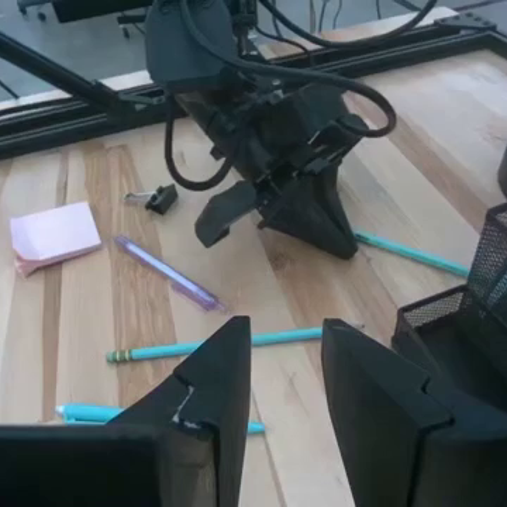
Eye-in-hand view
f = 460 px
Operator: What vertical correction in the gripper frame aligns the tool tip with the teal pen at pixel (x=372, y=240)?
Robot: Down: 66 mm.
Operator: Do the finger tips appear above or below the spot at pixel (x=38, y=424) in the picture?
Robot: Above.
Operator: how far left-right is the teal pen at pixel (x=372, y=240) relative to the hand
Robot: Right: 98 mm.
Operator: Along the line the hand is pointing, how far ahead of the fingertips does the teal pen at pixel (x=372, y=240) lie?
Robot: Around 269 mm.
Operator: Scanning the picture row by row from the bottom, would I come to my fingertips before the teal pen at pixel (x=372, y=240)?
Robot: Yes.
